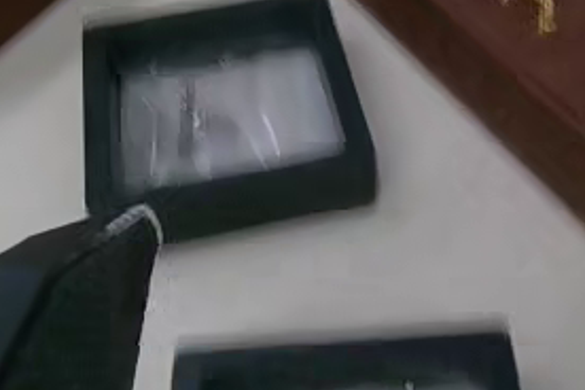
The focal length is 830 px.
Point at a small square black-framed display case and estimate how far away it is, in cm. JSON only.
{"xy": [327, 174], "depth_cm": 19.4}
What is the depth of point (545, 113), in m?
0.191
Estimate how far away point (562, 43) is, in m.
0.208
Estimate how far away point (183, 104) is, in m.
0.214
